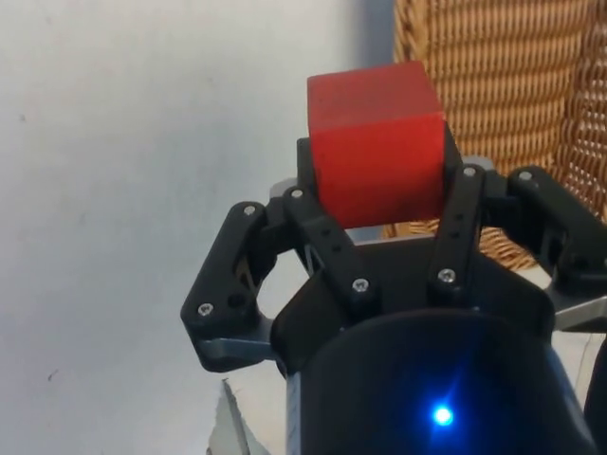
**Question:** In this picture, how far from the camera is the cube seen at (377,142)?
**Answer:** 18.2 cm

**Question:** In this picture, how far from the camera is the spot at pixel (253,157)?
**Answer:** 43.7 cm

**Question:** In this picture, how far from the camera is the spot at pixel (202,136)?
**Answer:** 41.9 cm

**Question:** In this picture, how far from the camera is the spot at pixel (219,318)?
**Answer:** 14.4 cm

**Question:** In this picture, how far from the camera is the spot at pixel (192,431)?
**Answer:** 60.6 cm

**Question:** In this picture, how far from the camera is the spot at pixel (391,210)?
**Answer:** 19.8 cm

